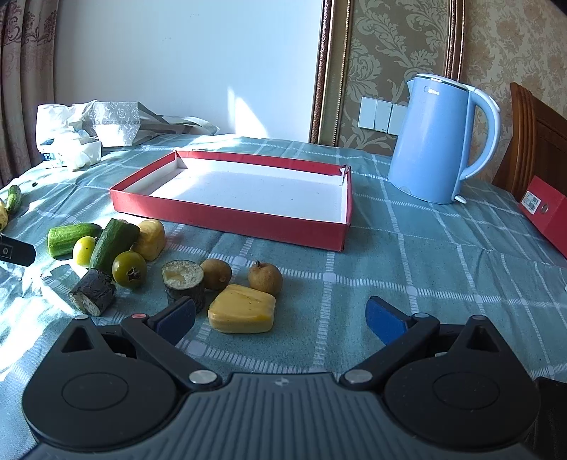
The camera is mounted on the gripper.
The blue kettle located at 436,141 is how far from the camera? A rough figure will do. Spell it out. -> three hundred eighty-seven millimetres
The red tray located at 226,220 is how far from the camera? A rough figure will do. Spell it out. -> two hundred eighty-nine millimetres
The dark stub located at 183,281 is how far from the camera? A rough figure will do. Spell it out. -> one hundred ninety-two millimetres
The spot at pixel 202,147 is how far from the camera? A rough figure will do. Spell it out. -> five hundred seventy-eight millimetres
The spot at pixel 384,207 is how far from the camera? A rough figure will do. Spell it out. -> three hundred ninety-two millimetres
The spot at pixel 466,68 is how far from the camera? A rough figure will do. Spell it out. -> five hundred thirty-three millimetres
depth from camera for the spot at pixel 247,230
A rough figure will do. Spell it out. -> two hundred ninety-two millimetres
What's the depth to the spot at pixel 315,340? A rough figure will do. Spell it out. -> one hundred ninety-four millimetres
